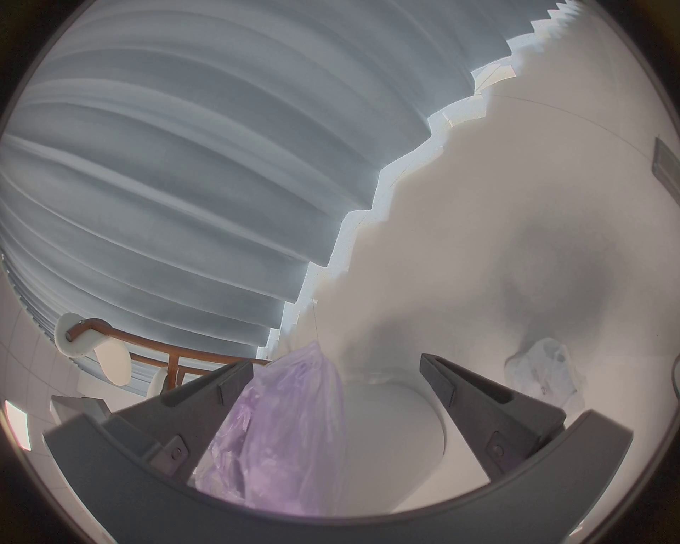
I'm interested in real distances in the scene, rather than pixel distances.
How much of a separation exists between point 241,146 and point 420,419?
62.4 centimetres

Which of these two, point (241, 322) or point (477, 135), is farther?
point (241, 322)

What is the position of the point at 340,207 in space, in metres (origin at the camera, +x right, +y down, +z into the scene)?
(0.003, -0.191, 0.525)

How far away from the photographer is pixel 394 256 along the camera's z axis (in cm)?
37.3

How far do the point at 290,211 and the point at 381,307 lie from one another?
0.352 m

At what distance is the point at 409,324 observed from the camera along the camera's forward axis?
0.983 ft

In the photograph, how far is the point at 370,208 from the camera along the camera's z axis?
0.488 metres

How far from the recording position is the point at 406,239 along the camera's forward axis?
359 mm

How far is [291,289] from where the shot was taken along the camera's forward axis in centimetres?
64.9

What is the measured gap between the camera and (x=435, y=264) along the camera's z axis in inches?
11.56

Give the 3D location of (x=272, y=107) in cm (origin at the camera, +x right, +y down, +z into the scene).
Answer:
(-13.8, -34.0, 28.6)

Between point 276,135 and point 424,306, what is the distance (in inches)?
17.61

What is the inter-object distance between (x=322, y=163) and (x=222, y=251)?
15.54 inches

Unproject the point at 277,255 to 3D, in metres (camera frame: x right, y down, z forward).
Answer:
(-0.202, -0.056, 0.584)

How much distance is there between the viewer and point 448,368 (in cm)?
6.9

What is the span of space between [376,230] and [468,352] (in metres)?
0.328

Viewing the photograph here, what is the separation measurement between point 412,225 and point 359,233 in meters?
0.168

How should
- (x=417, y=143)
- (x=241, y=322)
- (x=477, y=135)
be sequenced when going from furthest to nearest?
(x=241, y=322), (x=417, y=143), (x=477, y=135)

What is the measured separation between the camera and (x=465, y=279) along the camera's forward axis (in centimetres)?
24.6

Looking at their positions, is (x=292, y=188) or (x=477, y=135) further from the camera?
(x=292, y=188)

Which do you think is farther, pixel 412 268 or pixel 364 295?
pixel 364 295

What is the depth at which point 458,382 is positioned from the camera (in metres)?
0.061

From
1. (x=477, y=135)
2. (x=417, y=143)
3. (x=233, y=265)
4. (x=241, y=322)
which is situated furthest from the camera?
(x=241, y=322)
